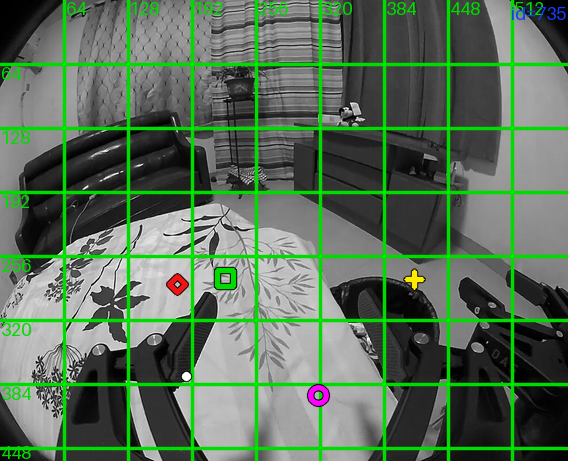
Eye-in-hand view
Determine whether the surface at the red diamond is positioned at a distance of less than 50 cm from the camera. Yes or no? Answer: Yes.
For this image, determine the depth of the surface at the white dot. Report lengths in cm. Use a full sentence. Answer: The surface at the white dot is at a depth of 6.5 cm.
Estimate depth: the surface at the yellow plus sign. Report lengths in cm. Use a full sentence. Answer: From the lens, the surface at the yellow plus sign is about 108.1 cm away.
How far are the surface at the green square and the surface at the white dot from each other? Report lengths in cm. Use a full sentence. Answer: The Euclidean distance from the surface at the green square to the surface at the white dot measures 25.1 cm.
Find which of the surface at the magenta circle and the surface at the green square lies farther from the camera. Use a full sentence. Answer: Between the surface at the magenta circle and the surface at the green square, the object deeper in the scene is the surface at the green square.
